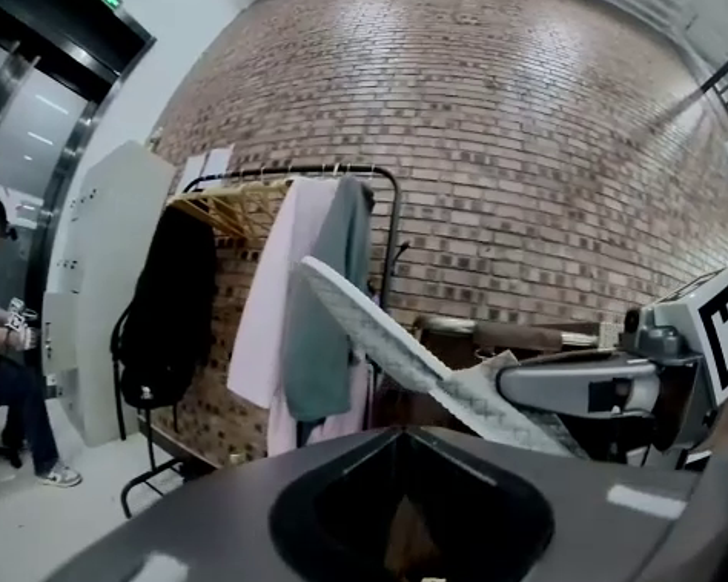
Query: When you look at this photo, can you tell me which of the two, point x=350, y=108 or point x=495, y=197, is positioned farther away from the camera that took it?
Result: Point x=350, y=108.
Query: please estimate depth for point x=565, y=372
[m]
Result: Approx. 0.100 m.
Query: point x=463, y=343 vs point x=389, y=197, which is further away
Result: Point x=389, y=197.
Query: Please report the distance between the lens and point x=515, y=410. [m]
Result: Approx. 0.119 m.
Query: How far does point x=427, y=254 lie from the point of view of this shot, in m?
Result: Approx. 0.870 m.
